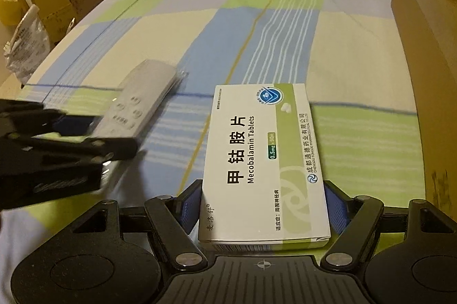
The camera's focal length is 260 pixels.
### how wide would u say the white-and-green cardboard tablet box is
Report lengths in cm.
6.2 centimeters

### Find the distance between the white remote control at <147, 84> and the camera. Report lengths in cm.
22.8 centimeters

